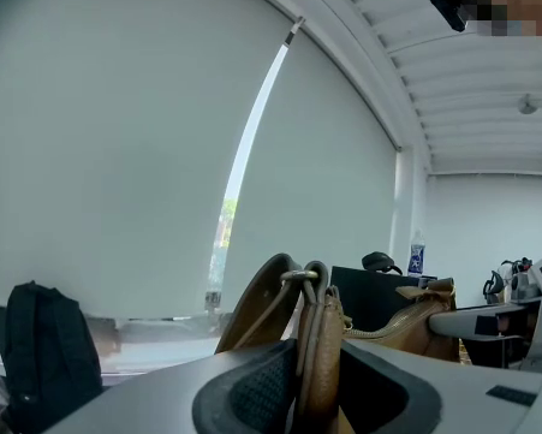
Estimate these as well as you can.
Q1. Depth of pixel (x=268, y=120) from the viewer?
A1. Somewhere near 855 mm.

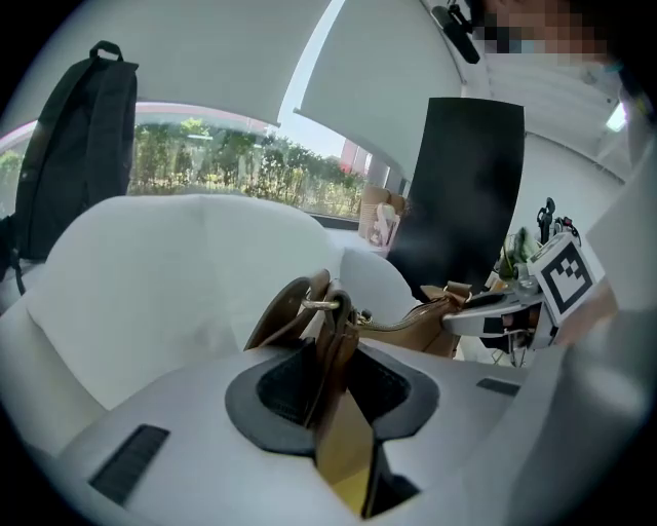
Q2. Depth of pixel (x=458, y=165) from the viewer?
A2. Somewhere near 360 mm.

